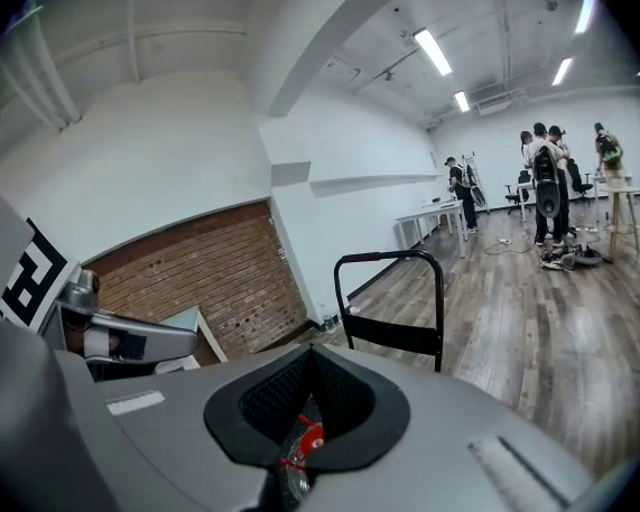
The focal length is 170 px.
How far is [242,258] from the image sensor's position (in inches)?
53.98

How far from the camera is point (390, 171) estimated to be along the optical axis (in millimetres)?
2676

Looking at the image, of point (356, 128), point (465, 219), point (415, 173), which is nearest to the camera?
point (356, 128)

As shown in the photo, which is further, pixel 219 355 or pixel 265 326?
pixel 265 326

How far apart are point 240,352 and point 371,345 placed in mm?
1129

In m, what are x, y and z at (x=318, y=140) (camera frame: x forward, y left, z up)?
(1.857, 0.000, 1.420)

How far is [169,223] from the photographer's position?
0.96 meters

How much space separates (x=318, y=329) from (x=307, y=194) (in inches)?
52.76

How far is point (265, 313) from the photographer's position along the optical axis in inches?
57.15

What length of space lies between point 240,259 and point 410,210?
3.16 meters

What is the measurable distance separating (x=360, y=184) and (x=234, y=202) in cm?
175.7

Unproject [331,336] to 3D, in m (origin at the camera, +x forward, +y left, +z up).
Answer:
(1.470, -0.110, -0.749)

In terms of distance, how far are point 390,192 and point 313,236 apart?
1969mm

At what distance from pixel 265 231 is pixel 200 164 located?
2.632 feet

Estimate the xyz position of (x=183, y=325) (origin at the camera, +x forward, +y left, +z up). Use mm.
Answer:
(783, 814, -412)

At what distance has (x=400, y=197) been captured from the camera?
2913 mm

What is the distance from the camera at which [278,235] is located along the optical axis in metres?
1.57

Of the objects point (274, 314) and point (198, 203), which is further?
point (274, 314)

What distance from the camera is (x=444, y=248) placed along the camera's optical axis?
102.29 inches

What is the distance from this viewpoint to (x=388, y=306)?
1643mm

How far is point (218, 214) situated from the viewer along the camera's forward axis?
4.148 ft

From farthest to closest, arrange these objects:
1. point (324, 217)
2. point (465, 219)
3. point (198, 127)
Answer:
point (465, 219) → point (324, 217) → point (198, 127)

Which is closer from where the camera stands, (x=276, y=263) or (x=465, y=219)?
(x=276, y=263)
